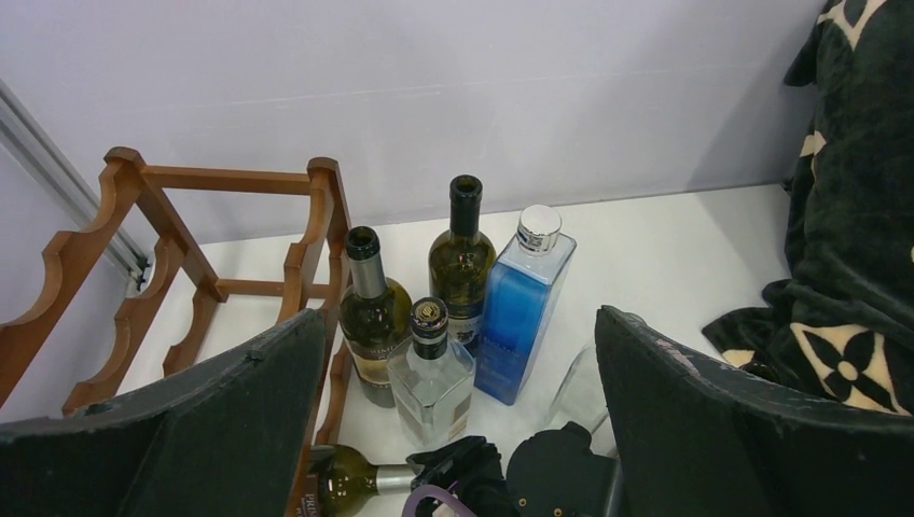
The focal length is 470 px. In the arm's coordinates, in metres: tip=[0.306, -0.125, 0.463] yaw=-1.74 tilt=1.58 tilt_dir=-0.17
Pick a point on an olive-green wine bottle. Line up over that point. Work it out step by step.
Olive-green wine bottle: at (375, 304)
Spot straight below the gripper: (447, 494)
Error right in the image ~ -0.069 m
Error up in the image ~ 0.167 m
Image right, in the arm's axes = (cos(yaw), sin(yaw)) = (cos(-1.74), sin(-1.74)) = (-0.168, -0.986)
Image up, in the arm's axes = (-sin(yaw), cos(yaw)) = (0.986, -0.168)
Move = error right * image right + error up * image up = -0.069 * (-0.168, -0.986) + 0.167 * (0.986, -0.168) = (0.176, 0.040) m
Target = tip + move = (0.306, -0.125) + (0.176, 0.040) = (0.482, -0.085) m
Distance to move = sqrt(0.176**2 + 0.040**2) = 0.180 m
Lined up already (within 0.02 m)? 0.180 >= 0.02, so no
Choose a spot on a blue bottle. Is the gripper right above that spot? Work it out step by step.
Blue bottle: at (528, 271)
Spot straight below the gripper: (447, 494)
Error right in the image ~ 0.064 m
Error up in the image ~ 0.160 m
Image right, in the arm's axes = (cos(yaw), sin(yaw)) = (cos(-1.74), sin(-1.74)) = (-0.168, -0.986)
Image up, in the arm's axes = (-sin(yaw), cos(yaw)) = (0.986, -0.168)
Move = error right * image right + error up * image up = 0.064 * (-0.168, -0.986) + 0.160 * (0.986, -0.168) = (0.147, -0.090) m
Target = tip + move = (0.306, -0.125) + (0.147, -0.090) = (0.453, -0.215) m
Distance to move = sqrt(0.147**2 + (-0.090)**2) = 0.172 m
Lined up (within 0.02 m)? 0.172 >= 0.02, so no
